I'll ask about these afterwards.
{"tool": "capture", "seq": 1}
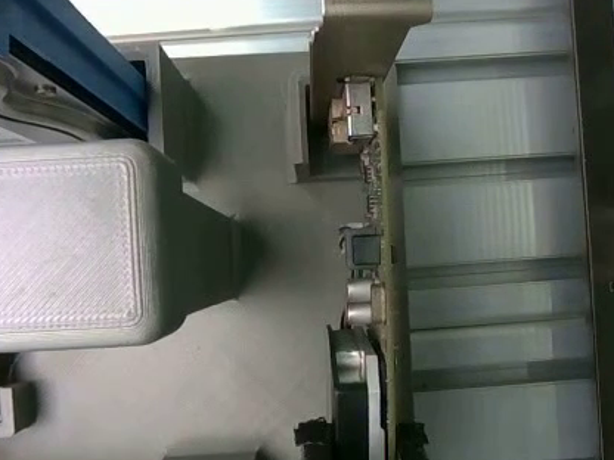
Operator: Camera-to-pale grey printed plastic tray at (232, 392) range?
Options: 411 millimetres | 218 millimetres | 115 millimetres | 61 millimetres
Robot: 218 millimetres
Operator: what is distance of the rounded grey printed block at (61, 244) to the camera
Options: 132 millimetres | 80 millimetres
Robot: 80 millimetres
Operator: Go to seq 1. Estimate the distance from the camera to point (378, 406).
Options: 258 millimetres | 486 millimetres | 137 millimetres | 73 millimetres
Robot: 137 millimetres
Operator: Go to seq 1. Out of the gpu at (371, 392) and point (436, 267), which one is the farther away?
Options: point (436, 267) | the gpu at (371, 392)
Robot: point (436, 267)
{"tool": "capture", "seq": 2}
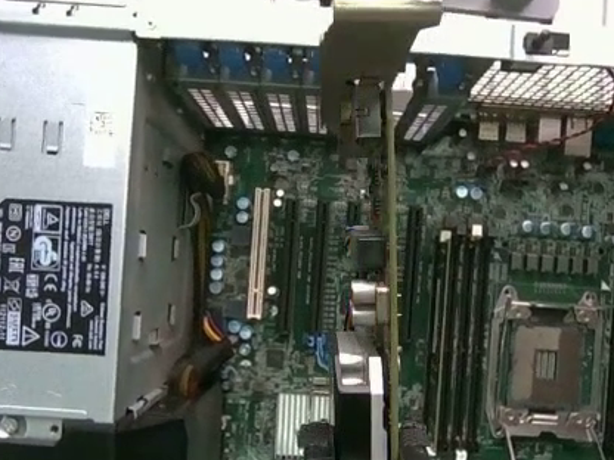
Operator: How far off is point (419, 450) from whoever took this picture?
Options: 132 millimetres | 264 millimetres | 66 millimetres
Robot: 132 millimetres
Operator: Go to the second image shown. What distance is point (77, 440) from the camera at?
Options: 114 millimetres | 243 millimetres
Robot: 243 millimetres
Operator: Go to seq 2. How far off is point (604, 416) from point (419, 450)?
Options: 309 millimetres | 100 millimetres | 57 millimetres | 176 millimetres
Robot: 309 millimetres
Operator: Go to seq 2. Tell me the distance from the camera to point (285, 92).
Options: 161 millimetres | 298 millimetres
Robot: 298 millimetres
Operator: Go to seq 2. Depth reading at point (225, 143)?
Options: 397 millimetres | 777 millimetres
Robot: 397 millimetres
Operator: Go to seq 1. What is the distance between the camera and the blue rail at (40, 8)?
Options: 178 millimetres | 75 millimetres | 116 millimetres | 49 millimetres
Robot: 116 millimetres
